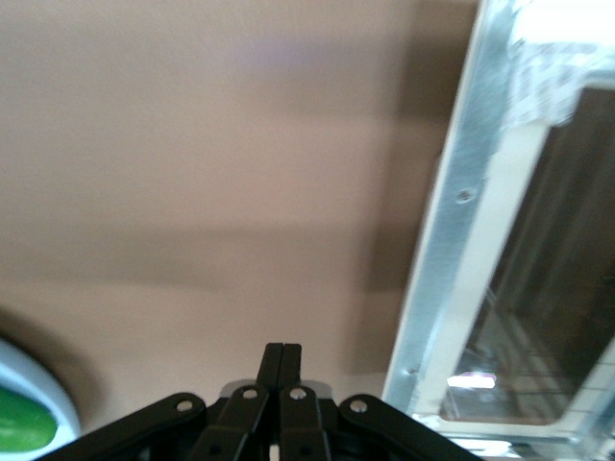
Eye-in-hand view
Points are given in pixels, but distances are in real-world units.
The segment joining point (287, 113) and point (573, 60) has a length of 12.2 cm.
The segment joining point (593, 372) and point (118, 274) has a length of 33.2 cm.
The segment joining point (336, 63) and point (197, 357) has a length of 21.9 cm.
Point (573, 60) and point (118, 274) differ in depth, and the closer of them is point (573, 60).
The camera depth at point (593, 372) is 26.2 cm.
